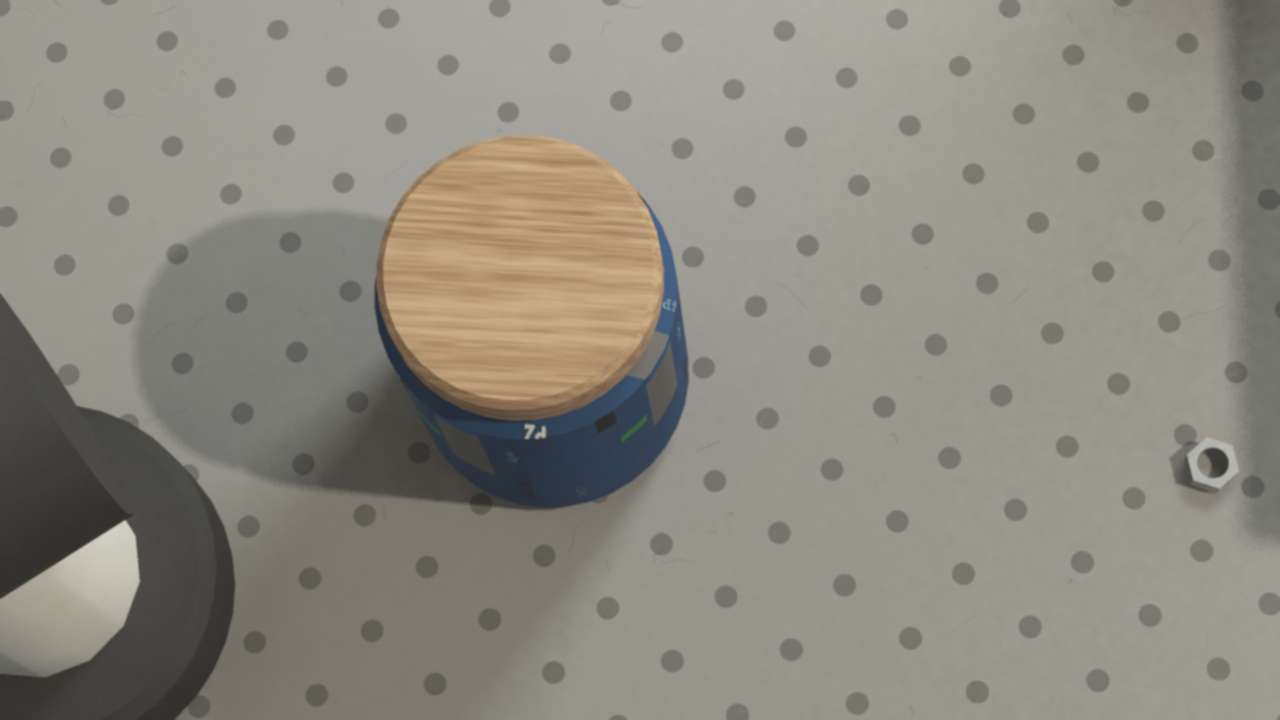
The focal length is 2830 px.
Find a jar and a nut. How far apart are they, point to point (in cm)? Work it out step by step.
Jar: at (534, 320), depth ≈ 69.8 cm
Nut: at (1220, 451), depth ≈ 78.7 cm
Difference in the image plane ≈ 19.0 cm
Depth difference = 78.7 − 69.8 = 8.9 cm
Total distance = √(difference in the image plane² + depth difference²) = √(19.0² + 8.9²) = 21.0 cm
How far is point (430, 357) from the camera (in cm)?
69.7
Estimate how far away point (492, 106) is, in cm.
83.0
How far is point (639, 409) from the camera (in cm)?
73.1
